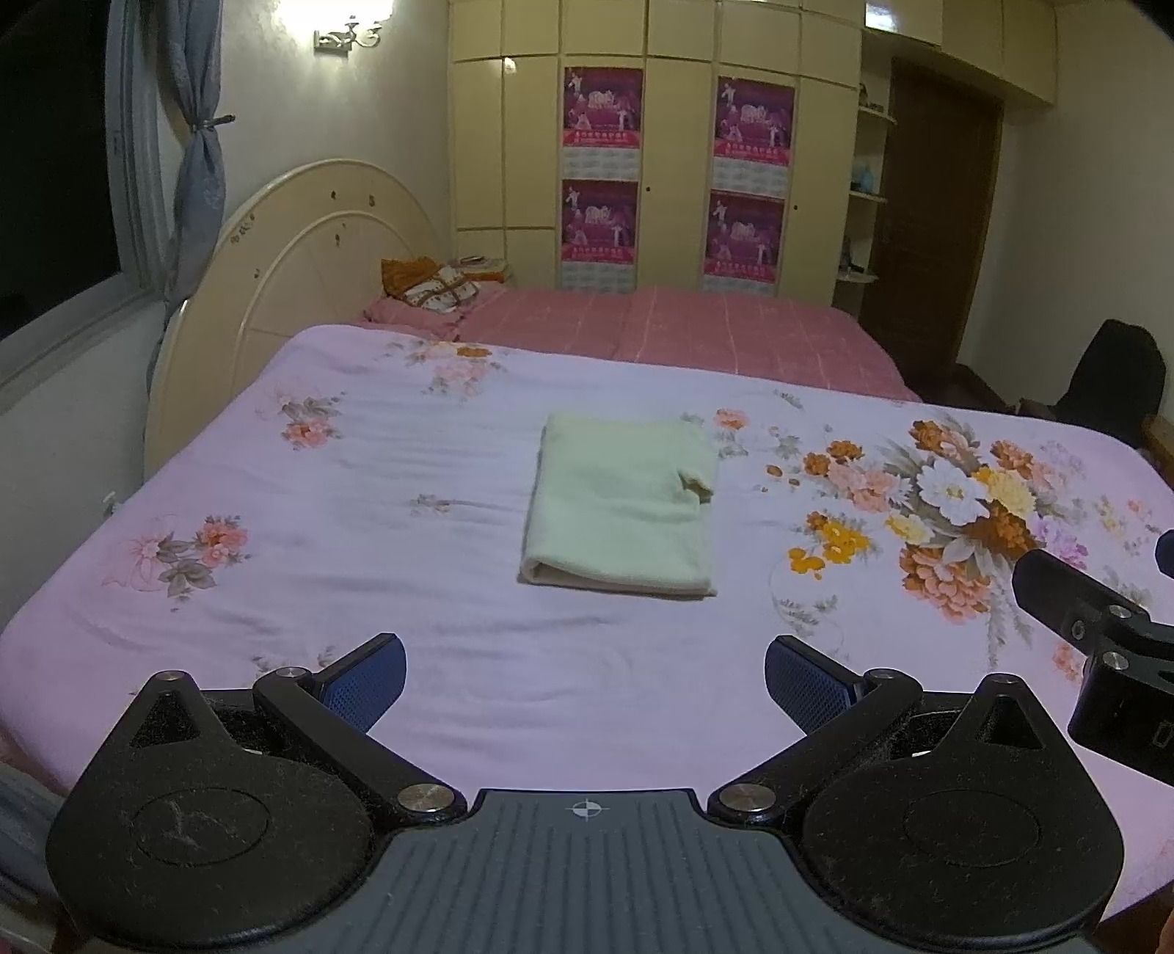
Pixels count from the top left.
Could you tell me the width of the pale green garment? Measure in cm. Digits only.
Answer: 18.9
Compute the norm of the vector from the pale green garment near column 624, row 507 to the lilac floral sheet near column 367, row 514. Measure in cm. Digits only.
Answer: 28.1
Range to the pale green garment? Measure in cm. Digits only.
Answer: 56.8
